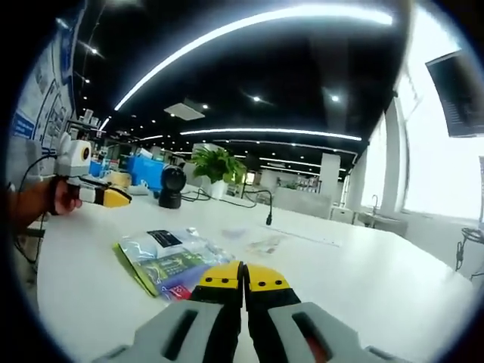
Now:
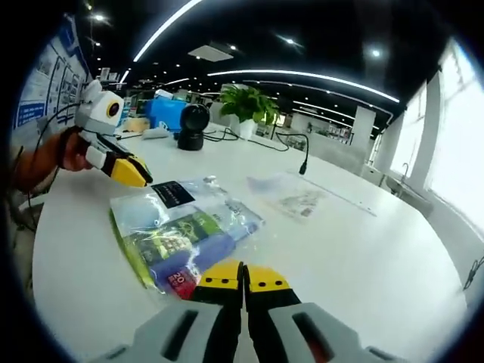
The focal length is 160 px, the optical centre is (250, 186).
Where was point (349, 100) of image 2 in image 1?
[314, 149]
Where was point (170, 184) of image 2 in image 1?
[162, 231]
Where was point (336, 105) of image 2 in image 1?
[302, 156]
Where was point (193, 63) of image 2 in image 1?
[167, 120]
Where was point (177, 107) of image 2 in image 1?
[156, 168]
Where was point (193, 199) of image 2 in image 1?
[180, 242]
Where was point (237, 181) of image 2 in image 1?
[213, 233]
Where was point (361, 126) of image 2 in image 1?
[327, 172]
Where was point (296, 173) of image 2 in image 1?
[263, 224]
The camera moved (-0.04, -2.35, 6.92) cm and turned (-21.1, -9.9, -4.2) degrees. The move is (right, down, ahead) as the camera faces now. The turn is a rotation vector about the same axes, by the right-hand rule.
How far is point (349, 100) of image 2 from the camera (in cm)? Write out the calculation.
Match in image 1: (314, 149)
Lens distortion: too large to triangulate
Estimated depth ≈ 379.6 cm
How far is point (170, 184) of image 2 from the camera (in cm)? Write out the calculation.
Match in image 1: (162, 231)
Lens distortion: too large to triangulate
Estimated depth ≈ 19.3 cm
